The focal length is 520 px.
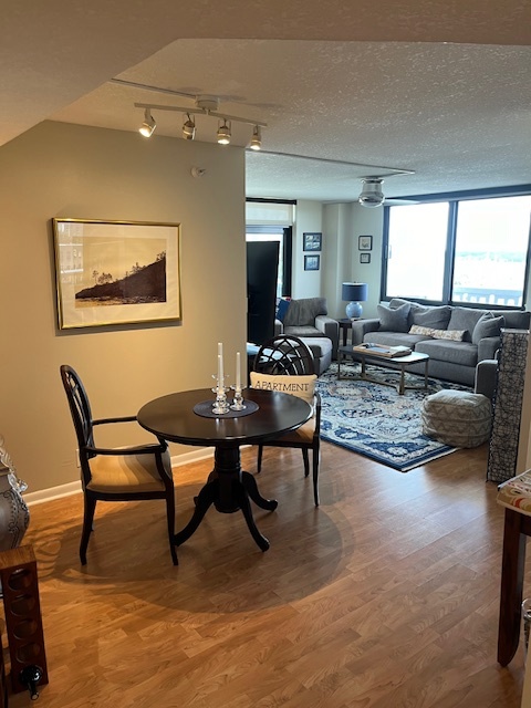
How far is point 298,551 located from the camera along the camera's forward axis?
112 inches

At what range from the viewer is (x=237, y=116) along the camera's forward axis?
121 inches

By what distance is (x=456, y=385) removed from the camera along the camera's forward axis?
6461 millimetres

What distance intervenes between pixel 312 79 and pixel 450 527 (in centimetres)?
258

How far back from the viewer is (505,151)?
421cm

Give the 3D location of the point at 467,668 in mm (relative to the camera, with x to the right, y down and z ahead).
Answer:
(793, 1236, 2037)

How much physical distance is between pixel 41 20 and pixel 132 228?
239 cm

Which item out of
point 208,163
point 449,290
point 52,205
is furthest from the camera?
point 449,290

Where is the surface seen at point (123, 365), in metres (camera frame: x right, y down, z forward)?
(-1.00, 0.08, 3.64)

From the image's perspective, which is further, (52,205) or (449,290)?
(449,290)

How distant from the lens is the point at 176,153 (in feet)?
11.9

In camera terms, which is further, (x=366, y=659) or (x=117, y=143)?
(x=117, y=143)

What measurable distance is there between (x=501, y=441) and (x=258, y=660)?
2389 millimetres

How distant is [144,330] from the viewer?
370cm

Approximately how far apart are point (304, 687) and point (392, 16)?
2155 millimetres

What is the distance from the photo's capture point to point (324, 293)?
9.03 metres

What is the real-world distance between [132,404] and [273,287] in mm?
1639

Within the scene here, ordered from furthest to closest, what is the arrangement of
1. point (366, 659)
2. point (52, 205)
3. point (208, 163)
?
point (208, 163), point (52, 205), point (366, 659)

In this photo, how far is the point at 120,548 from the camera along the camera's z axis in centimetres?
287

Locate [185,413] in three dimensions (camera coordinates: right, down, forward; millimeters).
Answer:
(-448, 331, 2900)

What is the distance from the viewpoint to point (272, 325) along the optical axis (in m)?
4.58

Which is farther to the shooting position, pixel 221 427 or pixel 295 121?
pixel 295 121

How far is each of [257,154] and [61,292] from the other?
6.89 feet
